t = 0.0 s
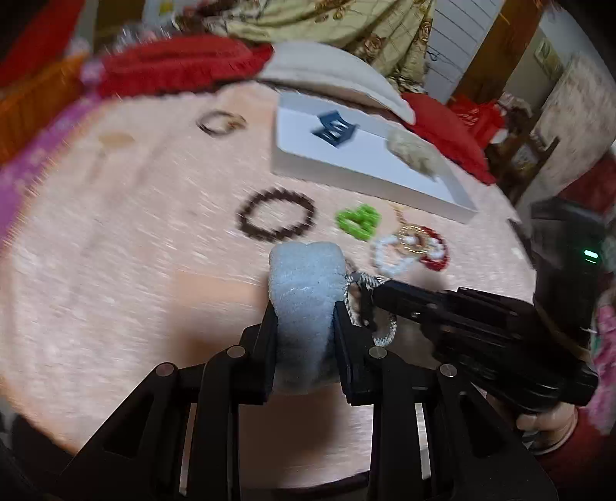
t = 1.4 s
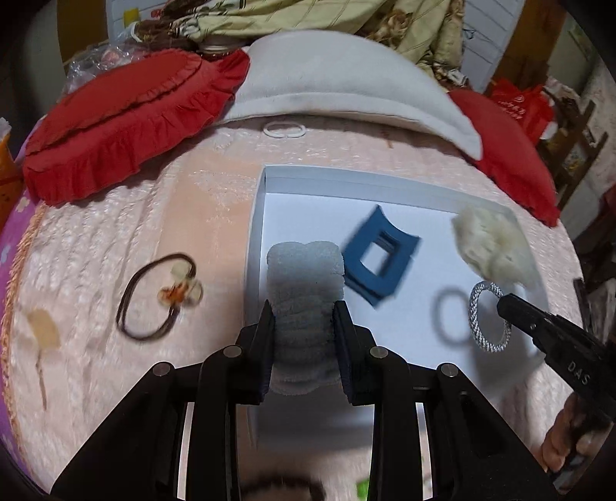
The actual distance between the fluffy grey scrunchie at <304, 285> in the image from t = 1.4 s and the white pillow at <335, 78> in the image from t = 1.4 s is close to 26.0 cm.
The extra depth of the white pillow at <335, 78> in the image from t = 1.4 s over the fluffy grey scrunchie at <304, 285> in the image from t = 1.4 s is 11.7 cm.
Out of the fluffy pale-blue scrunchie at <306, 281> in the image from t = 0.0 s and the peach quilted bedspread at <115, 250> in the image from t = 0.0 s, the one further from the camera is the peach quilted bedspread.
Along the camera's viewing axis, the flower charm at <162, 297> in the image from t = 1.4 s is 15.0 cm out.
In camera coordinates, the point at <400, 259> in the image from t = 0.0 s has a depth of 23.8 cm.
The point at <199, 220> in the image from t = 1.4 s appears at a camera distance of 18.8 cm.
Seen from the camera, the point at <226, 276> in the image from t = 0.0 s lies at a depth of 17.1 cm.
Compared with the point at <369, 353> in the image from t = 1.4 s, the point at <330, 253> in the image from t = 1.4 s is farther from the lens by 5.0 cm.
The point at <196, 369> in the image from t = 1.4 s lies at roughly 7.2 cm from the camera.
